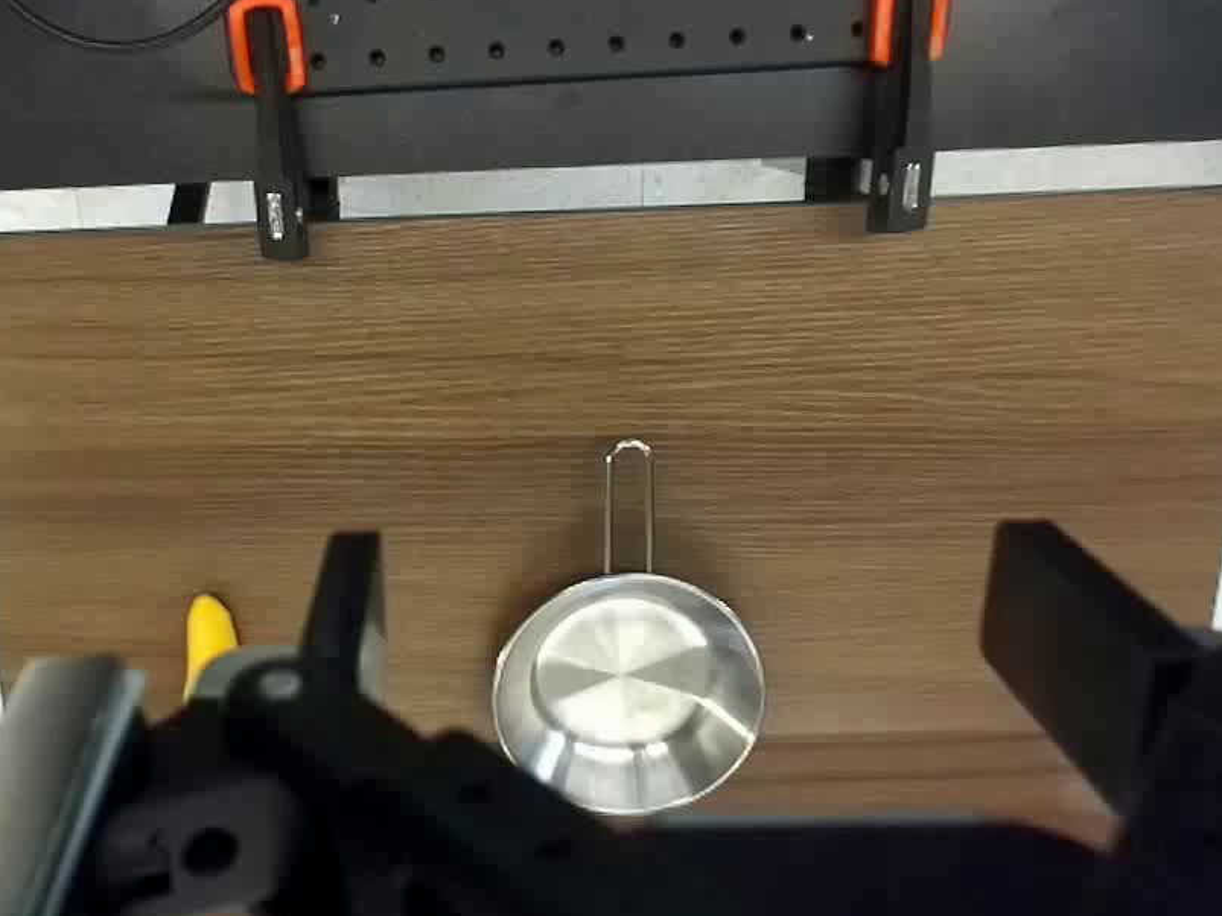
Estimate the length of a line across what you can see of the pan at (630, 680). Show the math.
Actual size: about 12.0 cm
Opposite edges: (555, 593), (766, 705)
Size in the image = sqrt((766 - 555)^2 + (705 - 593)^2) = 239 px
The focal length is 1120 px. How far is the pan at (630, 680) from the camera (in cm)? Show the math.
Distance from the camera = focal length * actual size / size in the image = 1120 * 12.0 / 239 = 56.2 cm
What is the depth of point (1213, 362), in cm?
52.4
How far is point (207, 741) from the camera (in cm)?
11.4
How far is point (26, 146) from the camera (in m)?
0.502
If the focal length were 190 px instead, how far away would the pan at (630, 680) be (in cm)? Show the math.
Distance from the camera = focal length * actual size / size in the image = 190 * 12.0 / 239 = 9.5 cm
